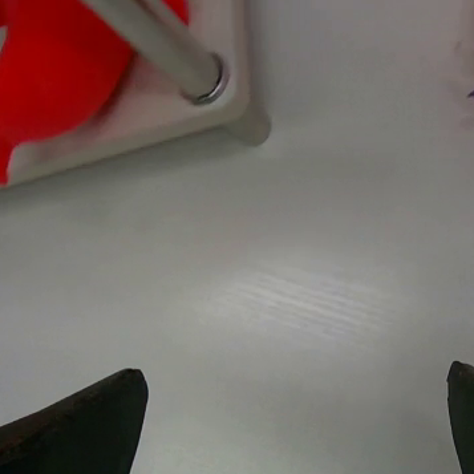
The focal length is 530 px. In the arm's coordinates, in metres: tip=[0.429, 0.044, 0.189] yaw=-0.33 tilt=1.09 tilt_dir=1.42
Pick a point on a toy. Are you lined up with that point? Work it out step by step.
Toy: pixel (61, 64)
Spot straight below the gripper: (399, 392)
Error right in the image ≈ -0.140 m
Error up in the image ≈ 0.160 m
Image right, in the arm's axes = (cos(yaw), sin(yaw)) = (cos(-0.33), sin(-0.33)) = (0.946, -0.324)
Image up, in the arm's axes = (-sin(yaw), cos(yaw)) = (0.324, 0.946)
Move = error right × image right + error up × image up = -0.140 × (0.946, -0.324) + 0.160 × (0.324, 0.946) = (-0.081, 0.197) m
Target = tip + move = (0.429, 0.044) + (-0.081, 0.197) = (0.348, 0.241) m
Length of the move = √((-0.081)² + 0.197²) = 0.213 m
Lined up (within 0.02 m)? 0.213 ≥ 0.02, so no
